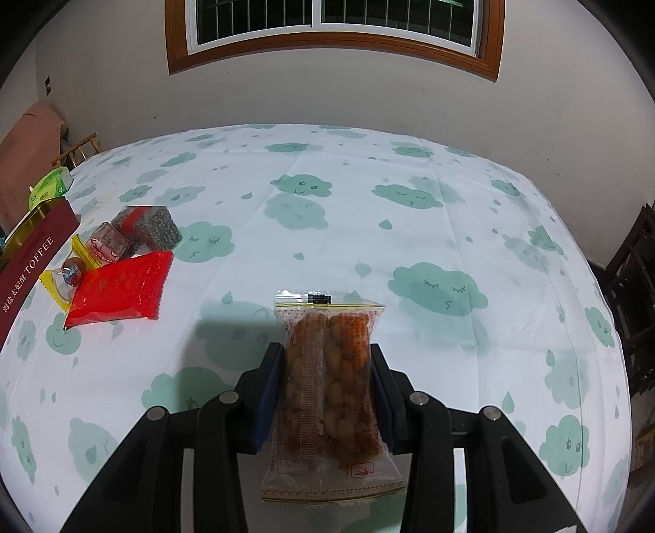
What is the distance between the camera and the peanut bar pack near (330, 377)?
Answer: approximately 10 centimeters
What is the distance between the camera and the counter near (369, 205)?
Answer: approximately 22 centimeters
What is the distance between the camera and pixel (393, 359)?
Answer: approximately 13 centimeters
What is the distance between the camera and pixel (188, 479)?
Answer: approximately 8 centimeters
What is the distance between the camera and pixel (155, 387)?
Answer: approximately 11 centimeters
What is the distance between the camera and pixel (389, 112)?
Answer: approximately 85 centimeters
